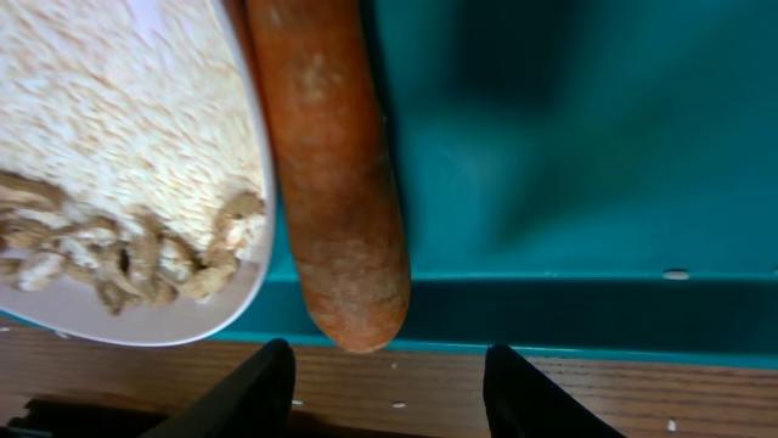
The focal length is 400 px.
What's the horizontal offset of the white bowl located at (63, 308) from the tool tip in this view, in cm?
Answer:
12.5 centimeters to the left
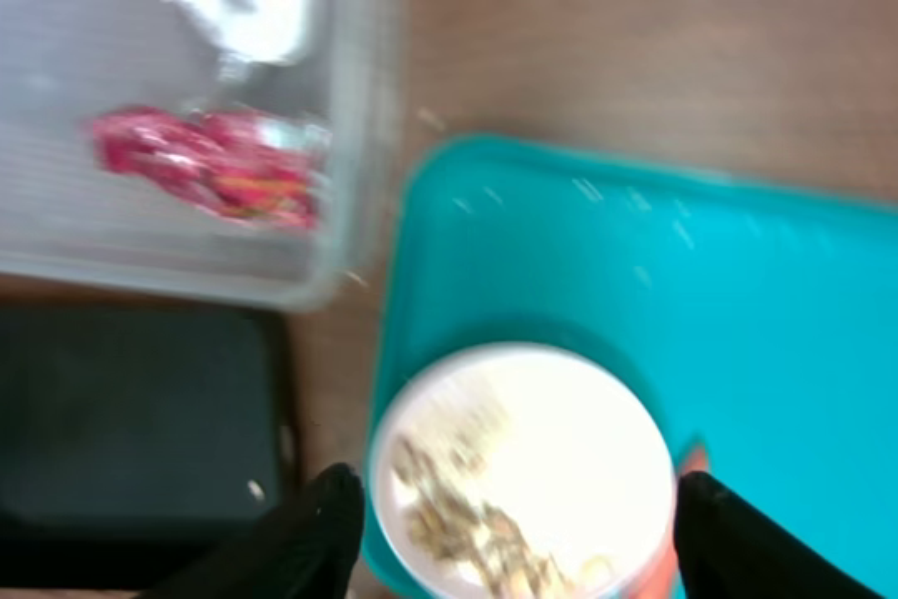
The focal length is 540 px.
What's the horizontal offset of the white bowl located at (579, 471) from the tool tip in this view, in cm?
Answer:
3.8 centimeters to the right
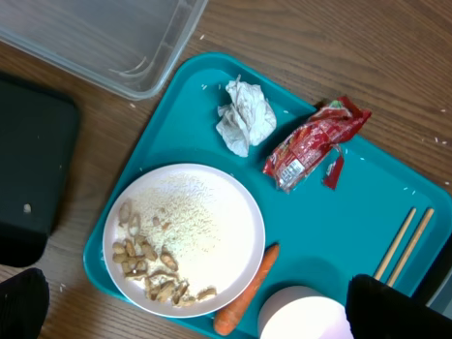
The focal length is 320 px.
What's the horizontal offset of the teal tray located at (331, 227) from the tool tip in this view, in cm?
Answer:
17.0 centimeters to the right
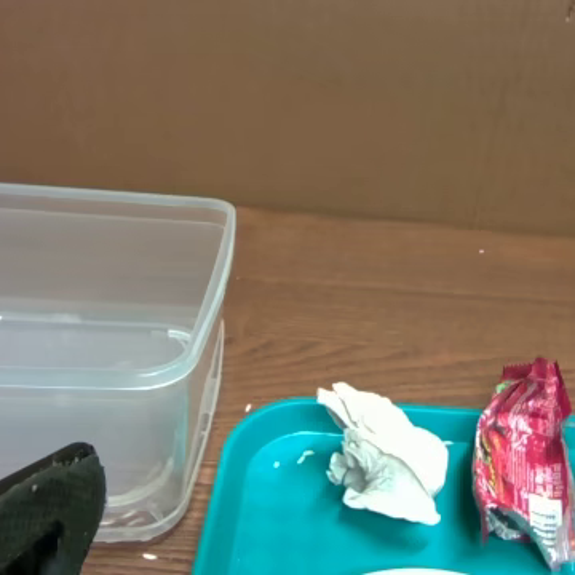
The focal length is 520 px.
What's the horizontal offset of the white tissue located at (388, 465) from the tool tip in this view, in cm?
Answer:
1.8 centimeters to the right
